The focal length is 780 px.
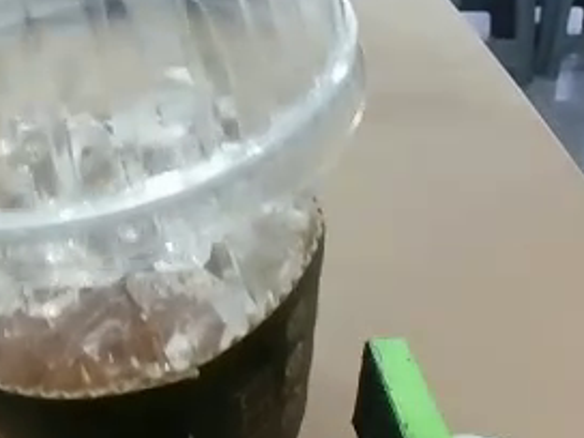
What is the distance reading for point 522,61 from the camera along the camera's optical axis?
2139 mm

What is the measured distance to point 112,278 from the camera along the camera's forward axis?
9.2 centimetres

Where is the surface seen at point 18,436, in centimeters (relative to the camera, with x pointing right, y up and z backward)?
(-4.7, -3.9, -12.7)

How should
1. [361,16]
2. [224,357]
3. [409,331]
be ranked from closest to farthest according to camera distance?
[224,357], [409,331], [361,16]

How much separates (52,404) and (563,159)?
0.280 metres

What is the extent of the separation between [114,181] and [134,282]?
2.2cm

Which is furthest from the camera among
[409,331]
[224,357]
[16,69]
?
[409,331]

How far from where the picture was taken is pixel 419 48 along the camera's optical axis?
1.382 feet

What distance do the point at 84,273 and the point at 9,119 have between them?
0.020 meters

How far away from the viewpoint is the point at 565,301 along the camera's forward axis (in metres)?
0.272

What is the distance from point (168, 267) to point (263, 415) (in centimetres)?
4.9

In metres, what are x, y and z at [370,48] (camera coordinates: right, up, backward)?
(0.044, 0.093, -0.422)

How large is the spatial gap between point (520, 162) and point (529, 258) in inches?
2.51

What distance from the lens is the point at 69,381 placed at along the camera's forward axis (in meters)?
0.111

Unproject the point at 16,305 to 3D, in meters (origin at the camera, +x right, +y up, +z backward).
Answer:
(-0.038, -0.013, -0.103)

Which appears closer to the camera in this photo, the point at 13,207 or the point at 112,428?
the point at 13,207

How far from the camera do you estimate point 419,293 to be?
0.912 ft

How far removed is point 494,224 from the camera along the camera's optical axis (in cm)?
30.6

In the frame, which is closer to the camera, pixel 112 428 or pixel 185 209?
pixel 185 209

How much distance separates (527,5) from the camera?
2050 millimetres

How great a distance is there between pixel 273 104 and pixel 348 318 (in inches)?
7.16

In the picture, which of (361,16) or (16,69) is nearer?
(16,69)

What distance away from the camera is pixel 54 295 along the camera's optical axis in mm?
102
